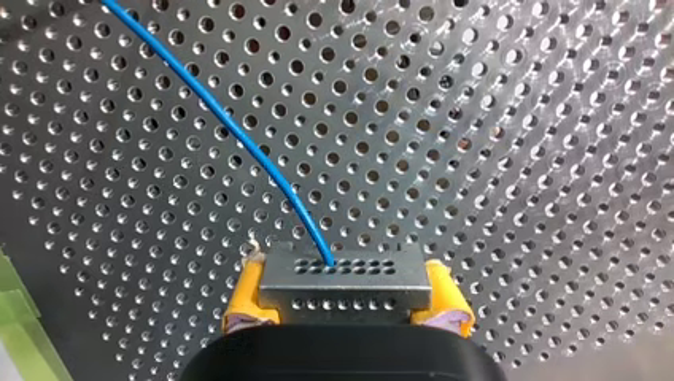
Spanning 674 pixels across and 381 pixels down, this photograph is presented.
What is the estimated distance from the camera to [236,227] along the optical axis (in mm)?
329

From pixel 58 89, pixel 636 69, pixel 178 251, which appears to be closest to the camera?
pixel 636 69

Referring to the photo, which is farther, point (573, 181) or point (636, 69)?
point (573, 181)

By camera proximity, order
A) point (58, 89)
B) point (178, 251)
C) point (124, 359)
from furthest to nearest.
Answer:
point (124, 359)
point (178, 251)
point (58, 89)

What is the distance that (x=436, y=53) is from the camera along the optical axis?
0.283 m

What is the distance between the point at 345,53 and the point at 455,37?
0.209ft

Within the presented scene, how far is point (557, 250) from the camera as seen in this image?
1.045 feet

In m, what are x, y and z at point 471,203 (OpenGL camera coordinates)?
(0.086, 0.000, -0.310)

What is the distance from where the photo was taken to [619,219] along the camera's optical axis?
0.311 meters

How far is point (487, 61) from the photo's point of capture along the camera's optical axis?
0.917ft

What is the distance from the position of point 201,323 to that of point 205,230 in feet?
0.244

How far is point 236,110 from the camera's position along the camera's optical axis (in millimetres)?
298

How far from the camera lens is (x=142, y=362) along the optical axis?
1.222 feet

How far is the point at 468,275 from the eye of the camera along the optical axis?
0.328 m

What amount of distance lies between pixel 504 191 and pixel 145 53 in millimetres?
239

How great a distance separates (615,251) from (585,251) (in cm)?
1.9

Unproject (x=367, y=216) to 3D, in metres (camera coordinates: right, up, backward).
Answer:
(0.019, -0.009, -0.317)

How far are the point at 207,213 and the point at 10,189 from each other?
0.444ft

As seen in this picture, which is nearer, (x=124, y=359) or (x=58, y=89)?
(x=58, y=89)

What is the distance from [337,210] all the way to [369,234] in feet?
0.089

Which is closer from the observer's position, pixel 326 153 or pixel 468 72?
pixel 468 72

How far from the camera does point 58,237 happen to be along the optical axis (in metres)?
0.336

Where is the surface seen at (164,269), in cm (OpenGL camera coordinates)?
(-12.4, -4.6, -34.0)
